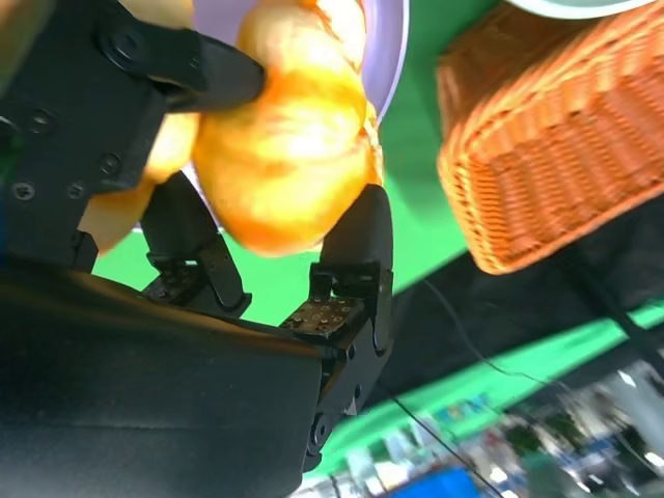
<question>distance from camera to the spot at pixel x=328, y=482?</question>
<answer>76.3 centimeters</answer>
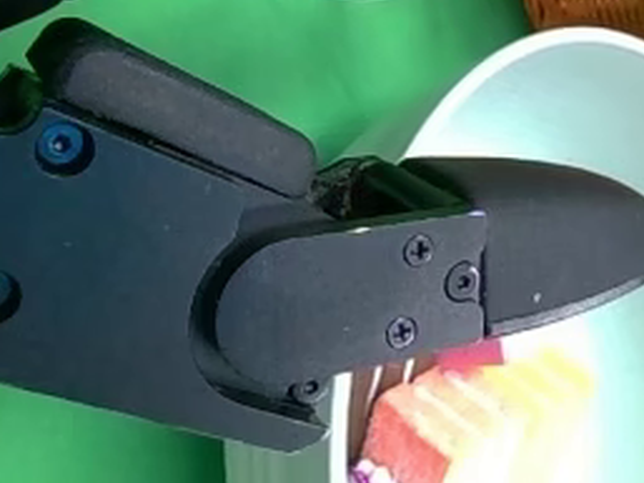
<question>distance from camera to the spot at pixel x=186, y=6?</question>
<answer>28.5 centimeters</answer>
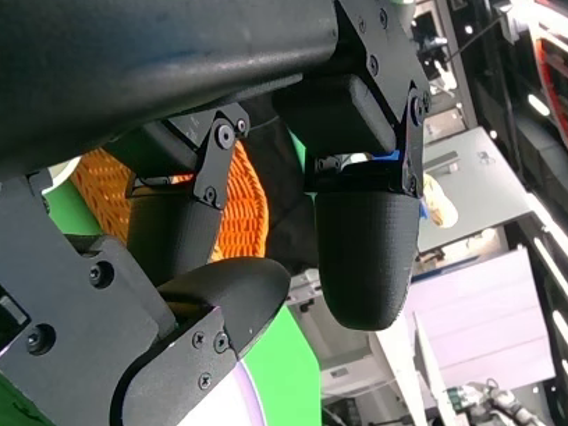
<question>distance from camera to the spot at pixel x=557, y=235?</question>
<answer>451.5 centimeters</answer>
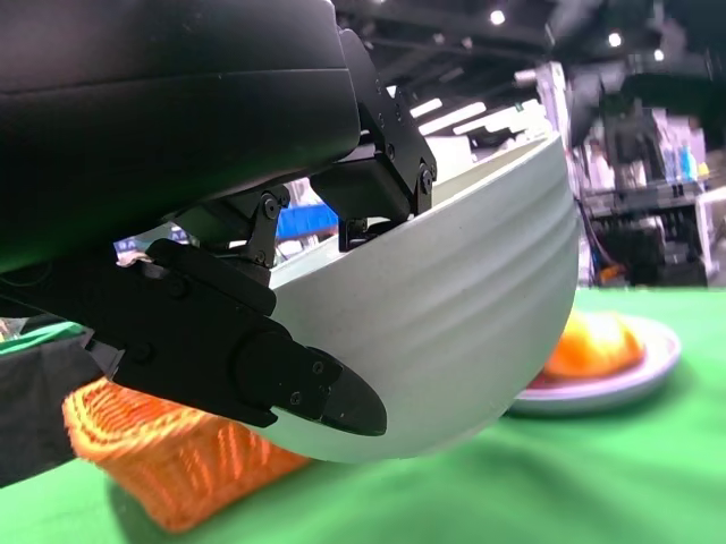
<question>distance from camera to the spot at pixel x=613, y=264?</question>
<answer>263.1 centimeters</answer>
